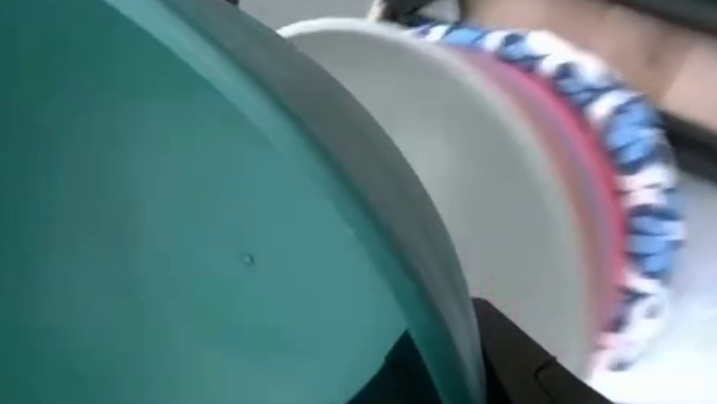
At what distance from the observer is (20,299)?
0.14 meters

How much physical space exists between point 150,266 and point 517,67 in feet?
0.48

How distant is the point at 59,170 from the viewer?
0.13m

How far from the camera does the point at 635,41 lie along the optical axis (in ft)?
0.75

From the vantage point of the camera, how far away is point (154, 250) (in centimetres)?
13.6

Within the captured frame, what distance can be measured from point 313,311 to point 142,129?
0.187 feet

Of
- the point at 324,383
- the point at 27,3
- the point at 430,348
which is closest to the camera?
the point at 430,348

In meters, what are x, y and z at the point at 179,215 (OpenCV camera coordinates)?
(-0.044, 0.004, 0.130)

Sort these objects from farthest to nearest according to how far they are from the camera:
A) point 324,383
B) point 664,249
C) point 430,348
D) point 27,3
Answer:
1. point 664,249
2. point 324,383
3. point 27,3
4. point 430,348

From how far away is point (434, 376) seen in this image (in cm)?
6.3

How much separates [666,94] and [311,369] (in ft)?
0.65

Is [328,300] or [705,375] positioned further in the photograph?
[705,375]

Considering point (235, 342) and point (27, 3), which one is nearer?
point (27, 3)

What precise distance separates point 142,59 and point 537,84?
0.450ft

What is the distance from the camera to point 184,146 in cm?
11.8

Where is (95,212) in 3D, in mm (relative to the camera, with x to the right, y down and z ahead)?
(-66, 3, 133)

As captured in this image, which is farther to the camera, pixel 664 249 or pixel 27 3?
pixel 664 249

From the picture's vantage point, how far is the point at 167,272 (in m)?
0.14

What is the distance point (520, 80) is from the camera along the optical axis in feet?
0.60

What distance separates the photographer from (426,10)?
0.28 meters

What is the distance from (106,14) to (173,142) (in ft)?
0.09

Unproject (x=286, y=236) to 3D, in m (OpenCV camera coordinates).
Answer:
(-0.016, 0.008, 0.120)
